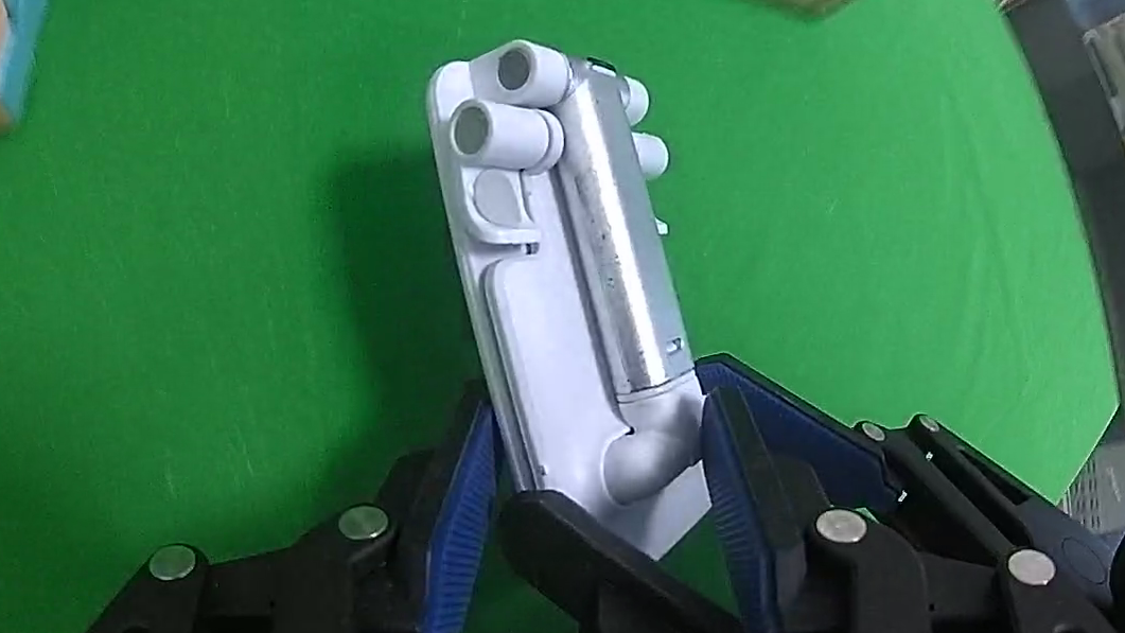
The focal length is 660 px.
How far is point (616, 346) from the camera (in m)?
0.123
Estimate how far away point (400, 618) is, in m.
0.064
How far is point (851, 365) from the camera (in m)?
0.239
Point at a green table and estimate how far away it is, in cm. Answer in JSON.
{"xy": [121, 289], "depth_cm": 11.3}
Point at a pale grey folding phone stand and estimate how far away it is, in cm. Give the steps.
Pixel: (566, 258)
Edges: (471, 323), (674, 281)
Size in the image = sqrt((674 - 471)^2 + (323 - 281)^2) = 207 px
Actual size: about 4.1 cm
Distance from the camera = focal length * actual size / size in the image = 660 * 4.1 / 207 = 13.1 cm
